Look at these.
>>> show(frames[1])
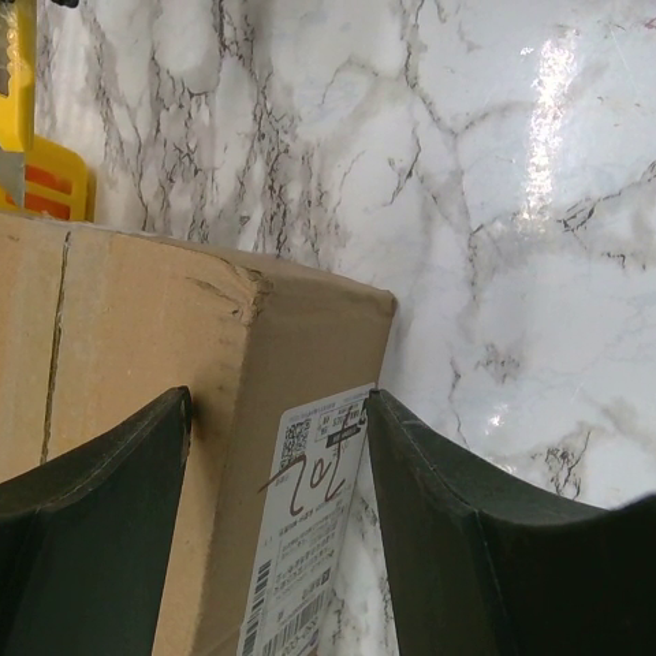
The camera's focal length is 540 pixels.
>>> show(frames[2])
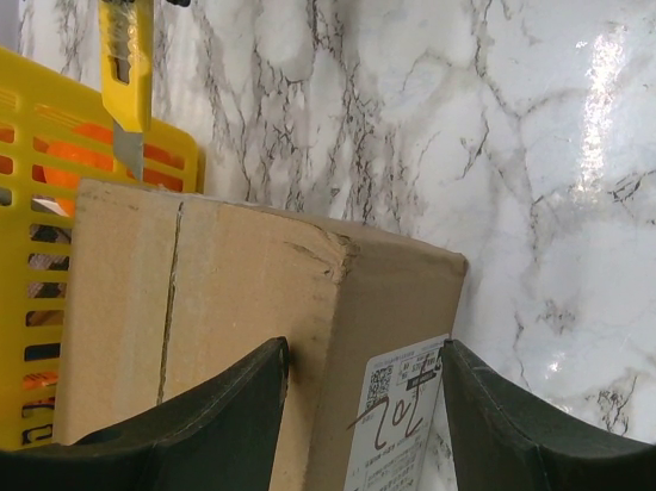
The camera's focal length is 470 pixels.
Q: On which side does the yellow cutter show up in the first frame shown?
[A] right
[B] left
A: B
